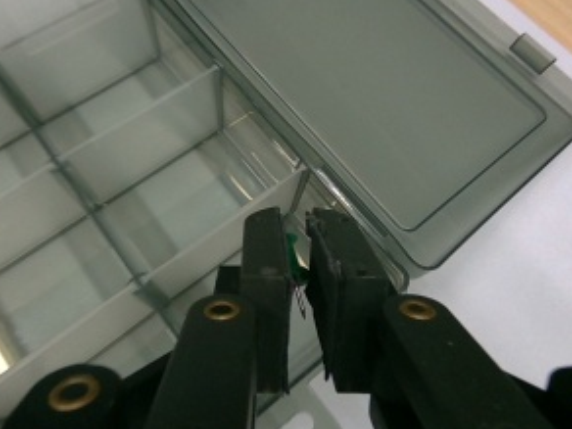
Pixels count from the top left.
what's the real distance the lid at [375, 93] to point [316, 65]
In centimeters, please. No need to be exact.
3 centimetres.

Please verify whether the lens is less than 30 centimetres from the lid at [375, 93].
Yes.

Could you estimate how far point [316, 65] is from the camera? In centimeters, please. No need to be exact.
20 centimetres.

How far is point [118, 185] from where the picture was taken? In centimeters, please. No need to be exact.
16 centimetres.

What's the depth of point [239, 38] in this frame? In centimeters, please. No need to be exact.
20 centimetres.

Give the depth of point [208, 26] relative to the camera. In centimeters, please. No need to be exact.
20 centimetres.

